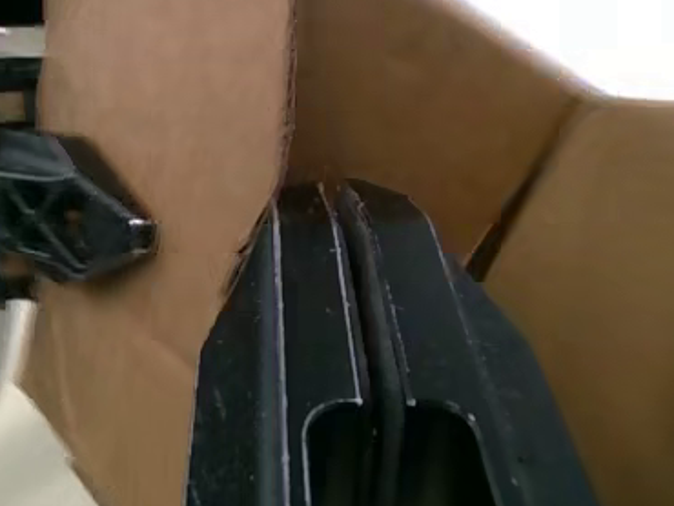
Input: what is distance of point column 270, row 90 to the camera
Output: The camera is 0.094 m from point column 270, row 90.
Input: Depth of the inner cardboard seen at column 177, row 142 from the viewer?
Output: 0.109 m from the camera.
Input: Can you tell how far point column 137, row 40 is from the camera?
Output: 0.117 m.
Input: what depth is point column 224, row 201 at
Output: The camera is 0.101 m from point column 224, row 201.
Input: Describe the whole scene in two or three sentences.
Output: Black gripper fingers reach up from the bottom of the view, close together at the edge of a brown cardboard flap. More brown cardboard panels fill the middle and right, and another black gripper-like part shows at the left edge. A bright white area is visible in the top right corner.
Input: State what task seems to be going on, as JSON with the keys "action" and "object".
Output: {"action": "gripping or folding a flap", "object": "cardboard box"}
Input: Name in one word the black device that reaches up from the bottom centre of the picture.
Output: Gripper
